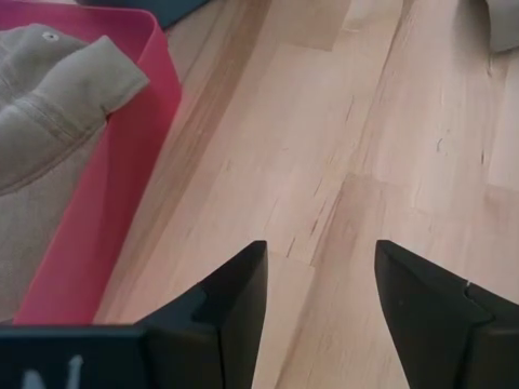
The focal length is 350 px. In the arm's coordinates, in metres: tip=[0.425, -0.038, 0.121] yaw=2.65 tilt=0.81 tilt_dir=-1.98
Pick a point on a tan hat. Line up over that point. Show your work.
Tan hat: at (37, 84)
Spot straight below the gripper: (326, 315)
Gap right in the image ≈ -0.151 m
Gap up in the image ≈ 0.109 m
Image right, in the arm's axes = (cos(yaw), sin(yaw)) = (cos(2.65), sin(2.65)) = (-0.882, 0.472)
Image up, in the arm's axes = (-sin(yaw), cos(yaw)) = (-0.472, -0.882)
Move = gap right · image right + gap up · image up = -0.151 · (-0.882, 0.472) + 0.109 · (-0.472, -0.882) = (0.082, -0.167) m
New position = tip + move = (0.425, -0.038) + (0.082, -0.167) = (0.507, -0.205) m
Distance to move = √(0.082² + (-0.167)²) = 0.186 m
Lined up before moving (within 0.02 m)? 0.186 ≥ 0.02, so no
